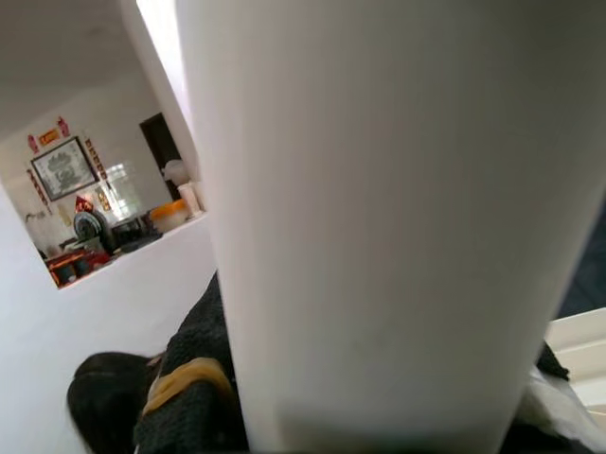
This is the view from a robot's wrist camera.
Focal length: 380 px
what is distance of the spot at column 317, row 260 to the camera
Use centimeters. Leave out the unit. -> 4.9
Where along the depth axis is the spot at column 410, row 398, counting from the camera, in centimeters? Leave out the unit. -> 5.5
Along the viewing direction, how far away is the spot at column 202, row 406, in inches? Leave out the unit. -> 2.4
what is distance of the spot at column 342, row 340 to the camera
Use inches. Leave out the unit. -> 2.1
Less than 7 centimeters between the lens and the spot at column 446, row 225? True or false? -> True
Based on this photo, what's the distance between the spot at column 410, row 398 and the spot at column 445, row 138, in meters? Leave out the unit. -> 0.037
